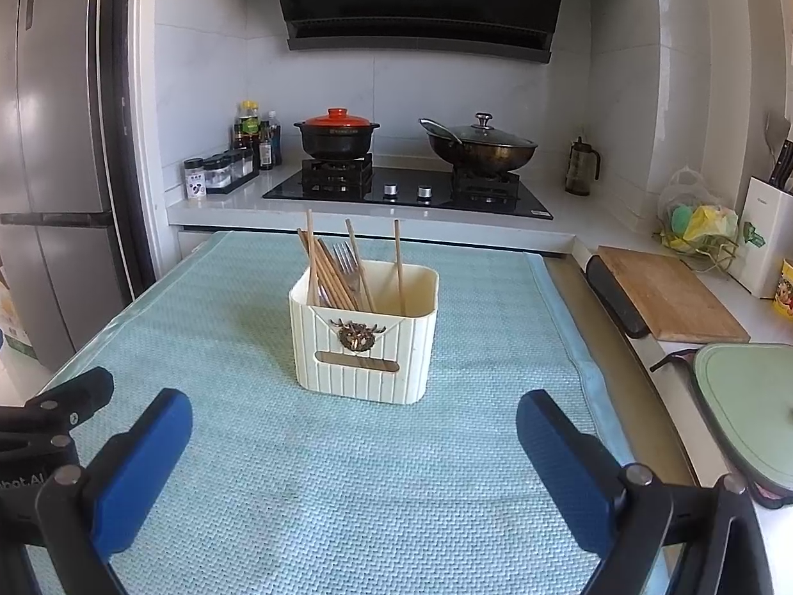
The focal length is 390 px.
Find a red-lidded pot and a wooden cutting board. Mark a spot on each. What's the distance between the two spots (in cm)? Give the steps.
Red-lidded pot: pixel (335, 136), depth ≈ 104.3 cm
Wooden cutting board: pixel (666, 291), depth ≈ 51.4 cm
Gap across the image ≈ 71.4 cm
Depth gap = 104.3 − 51.4 = 52.9 cm
Total distance = √(gap across the image² + depth gap²) = √(71.4² + 52.9²) = 88.9 cm
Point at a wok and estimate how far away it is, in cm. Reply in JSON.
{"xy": [481, 150], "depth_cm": 93.0}
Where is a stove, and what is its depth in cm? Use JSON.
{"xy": [357, 182], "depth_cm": 108.9}
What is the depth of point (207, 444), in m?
0.385
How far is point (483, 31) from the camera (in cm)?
102.7
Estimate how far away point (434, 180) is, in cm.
117.5
